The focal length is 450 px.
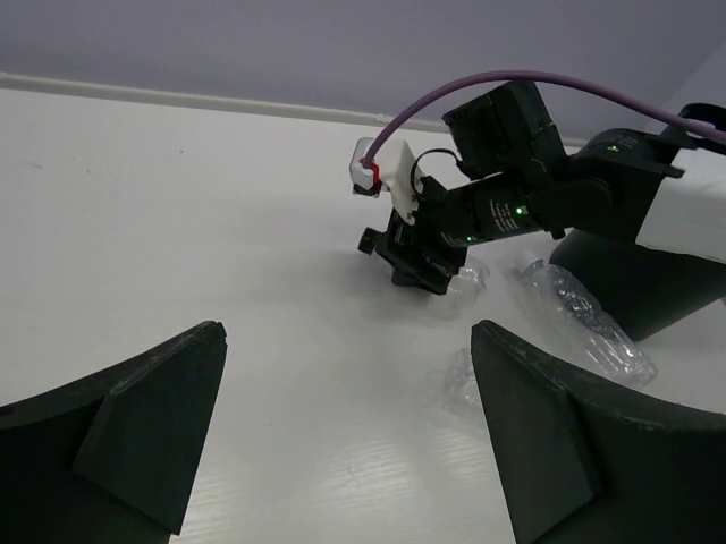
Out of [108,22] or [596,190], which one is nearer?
[596,190]

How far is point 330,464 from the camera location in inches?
15.90

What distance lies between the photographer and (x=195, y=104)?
0.644 m

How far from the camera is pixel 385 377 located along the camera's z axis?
0.468 metres

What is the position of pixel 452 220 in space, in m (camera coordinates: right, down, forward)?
(0.078, -0.053, 0.402)

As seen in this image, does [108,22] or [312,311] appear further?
[108,22]

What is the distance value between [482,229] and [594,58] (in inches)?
21.88

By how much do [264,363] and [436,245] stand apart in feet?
0.672

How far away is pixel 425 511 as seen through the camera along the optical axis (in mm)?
403

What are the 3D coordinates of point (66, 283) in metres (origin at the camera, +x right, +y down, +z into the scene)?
(-0.293, 0.005, 0.429)

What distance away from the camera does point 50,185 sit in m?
0.488

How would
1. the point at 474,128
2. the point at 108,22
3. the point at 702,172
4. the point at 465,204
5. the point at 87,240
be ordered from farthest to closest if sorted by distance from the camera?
the point at 108,22
the point at 87,240
the point at 465,204
the point at 474,128
the point at 702,172

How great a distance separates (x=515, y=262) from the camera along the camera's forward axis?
2.050 ft

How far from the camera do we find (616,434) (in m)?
0.064

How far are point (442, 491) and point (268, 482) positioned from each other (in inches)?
6.43

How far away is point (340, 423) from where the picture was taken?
0.428 metres

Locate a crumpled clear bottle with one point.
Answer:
[584, 323]

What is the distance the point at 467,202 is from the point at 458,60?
419mm
